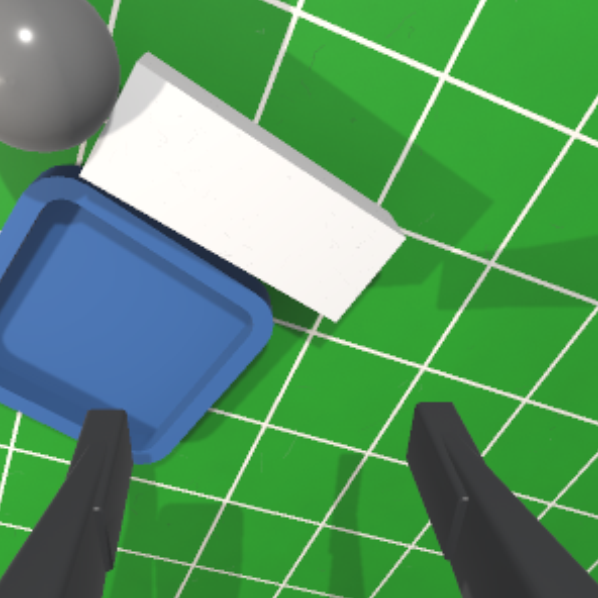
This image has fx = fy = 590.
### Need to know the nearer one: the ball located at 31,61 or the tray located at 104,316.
ball

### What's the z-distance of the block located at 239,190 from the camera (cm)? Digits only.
17.1

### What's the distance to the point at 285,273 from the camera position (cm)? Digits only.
18.6

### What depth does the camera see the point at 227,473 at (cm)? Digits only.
25.6

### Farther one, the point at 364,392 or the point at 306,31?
point at 364,392

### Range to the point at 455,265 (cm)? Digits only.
21.7

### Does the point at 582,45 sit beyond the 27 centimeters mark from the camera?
no

